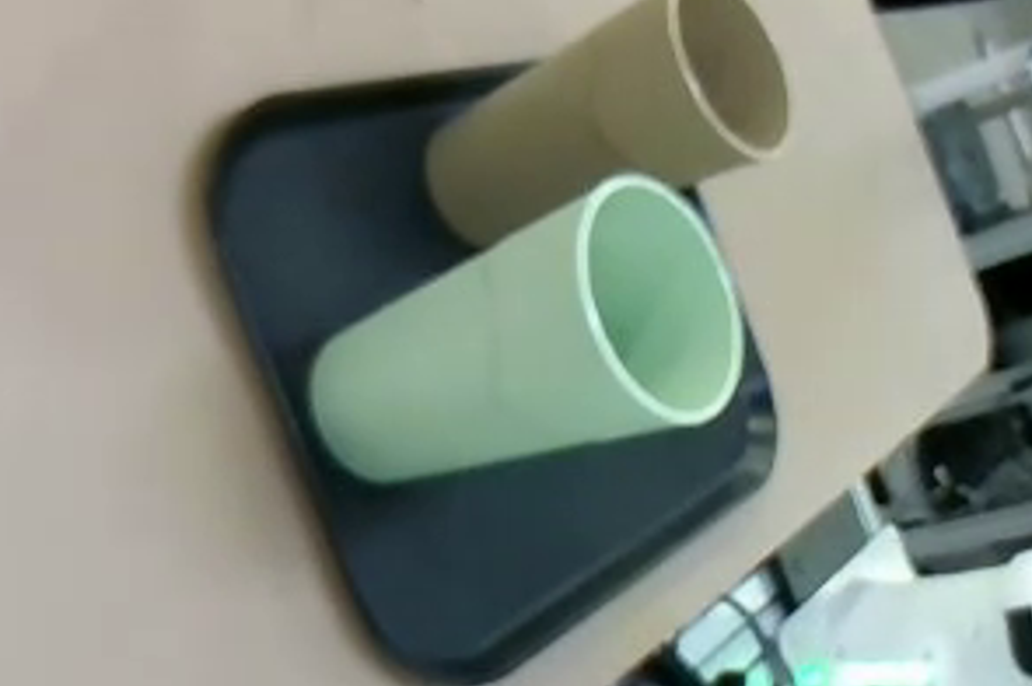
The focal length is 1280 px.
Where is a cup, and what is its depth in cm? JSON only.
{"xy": [673, 89], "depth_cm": 49.6}
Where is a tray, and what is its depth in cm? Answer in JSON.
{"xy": [470, 568], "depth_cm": 54.9}
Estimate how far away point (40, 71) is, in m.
0.431
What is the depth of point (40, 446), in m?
0.402
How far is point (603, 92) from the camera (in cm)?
51.3
